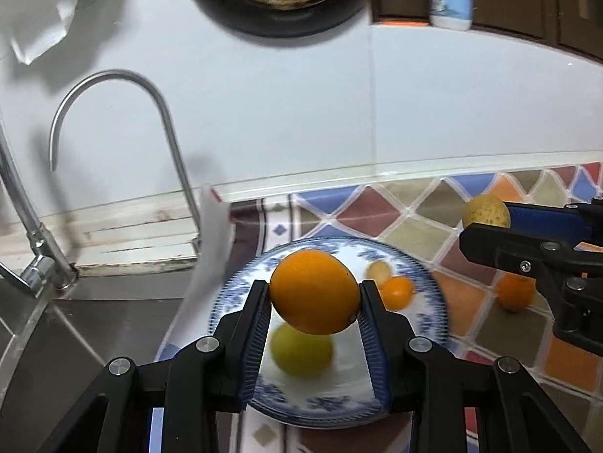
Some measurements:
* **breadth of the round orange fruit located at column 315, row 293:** 3.5 cm
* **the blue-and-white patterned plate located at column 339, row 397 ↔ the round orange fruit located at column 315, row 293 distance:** 14.4 cm
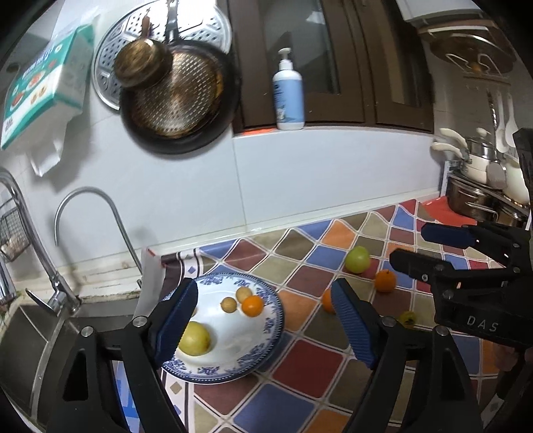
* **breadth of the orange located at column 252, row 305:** 3.5 cm
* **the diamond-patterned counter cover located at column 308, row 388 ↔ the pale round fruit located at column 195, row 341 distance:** 15.1 cm
